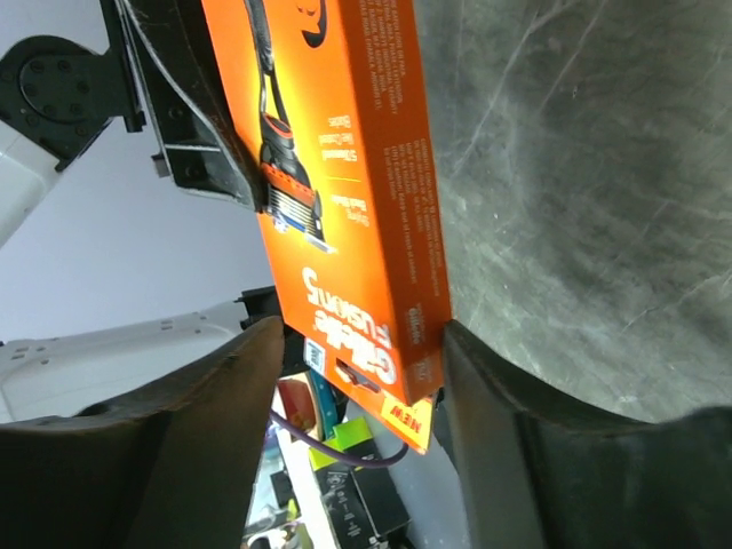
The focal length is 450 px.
Projected onto the approach axis, the distance from the fingertips to the orange cardboard razor pack comes to 0.039 meters.
Compared with the fingertips, the orange cardboard razor pack sits off to the side by 0.009 meters left.
